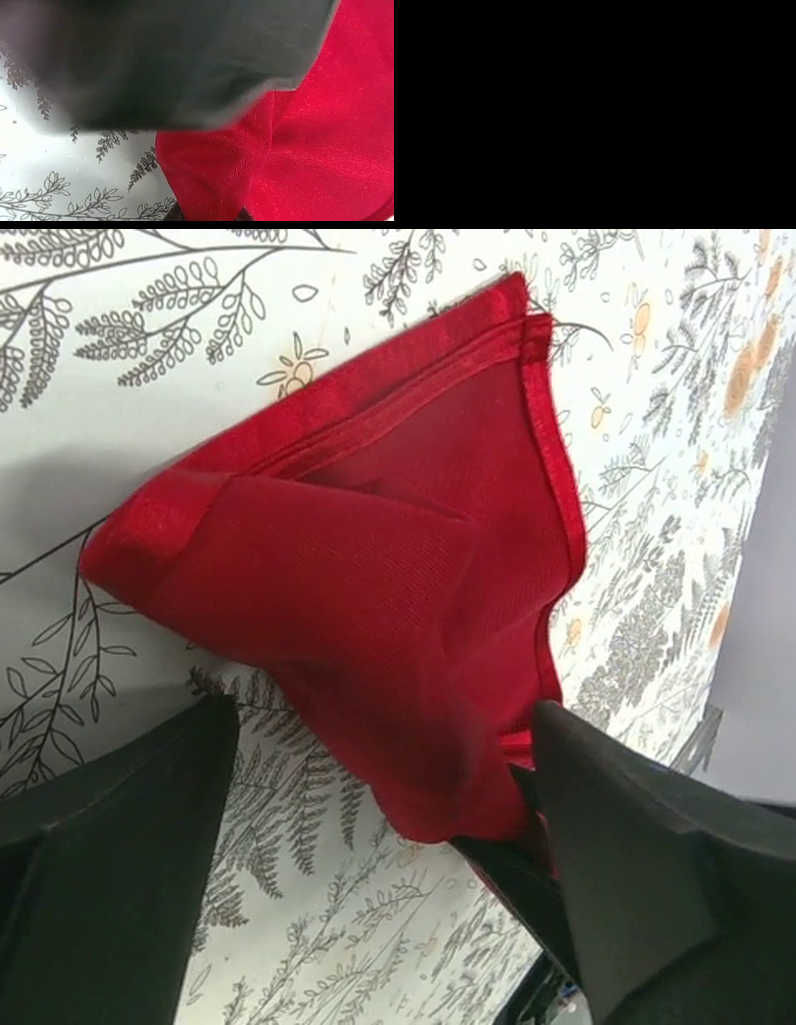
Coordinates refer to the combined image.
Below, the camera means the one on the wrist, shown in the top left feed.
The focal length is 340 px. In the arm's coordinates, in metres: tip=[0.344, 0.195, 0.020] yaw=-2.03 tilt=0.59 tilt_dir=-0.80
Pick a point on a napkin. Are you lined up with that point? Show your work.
Napkin: pixel (349, 98)
Where the gripper would land: (209, 204)
Offset right in the picture ~ 0.062 m
Offset up in the picture ~ 0.045 m
Picture right, in the arm's axes = (cos(yaw), sin(yaw)) = (cos(-2.03), sin(-2.03)) = (-0.443, -0.896)
Picture up, in the arm's axes = (-sin(yaw), cos(yaw)) = (0.896, -0.443)
Move = offset right * picture right + offset up * picture up = 0.062 * (-0.443, -0.896) + 0.045 * (0.896, -0.443) = (0.013, -0.075) m
Target = tip + move = (0.344, 0.195) + (0.013, -0.075) = (0.357, 0.120) m
Length of the move = sqrt(0.013**2 + (-0.075)**2) = 0.076 m
Lined up (within 0.02 m)? 0.076 >= 0.02, so no
